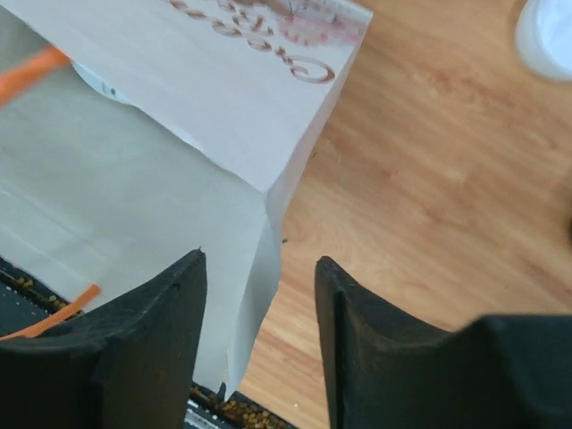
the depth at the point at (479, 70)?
Approximately 0.363m.
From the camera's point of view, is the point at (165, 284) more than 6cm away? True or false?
True.
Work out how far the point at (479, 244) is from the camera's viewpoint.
Approximately 0.372m.
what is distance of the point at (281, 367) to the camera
Approximately 0.383m.
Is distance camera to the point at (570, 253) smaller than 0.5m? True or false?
True.
